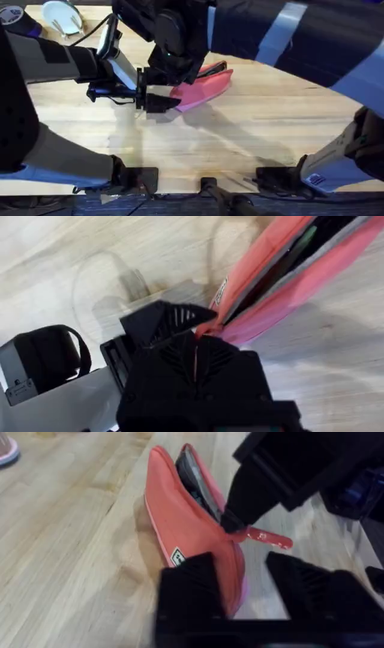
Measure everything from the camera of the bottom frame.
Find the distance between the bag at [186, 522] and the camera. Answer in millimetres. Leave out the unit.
224
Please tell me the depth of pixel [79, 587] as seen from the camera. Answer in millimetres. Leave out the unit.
234
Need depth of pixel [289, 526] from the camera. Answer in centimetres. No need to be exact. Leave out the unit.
38
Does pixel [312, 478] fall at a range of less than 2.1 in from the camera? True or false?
false
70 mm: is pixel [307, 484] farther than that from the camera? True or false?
true
